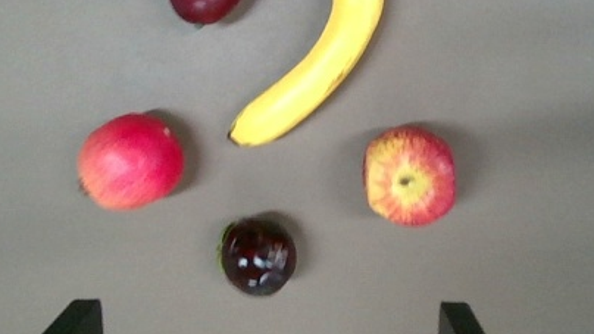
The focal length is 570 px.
Seen by the camera, which item is not farther left, the plain red round fruit seen at 133,161 or the dark purple fruit seen at 259,255?
Options: the plain red round fruit | the dark purple fruit
the dark purple fruit
If the dark purple fruit seen at 259,255 is tapped gently on its right side as the camera sees it, so it shifts a bit, are the plain red round fruit seen at 133,161 and the dark purple fruit seen at 259,255 closer together or further apart afterwards?
Options: further apart | closer together
closer together
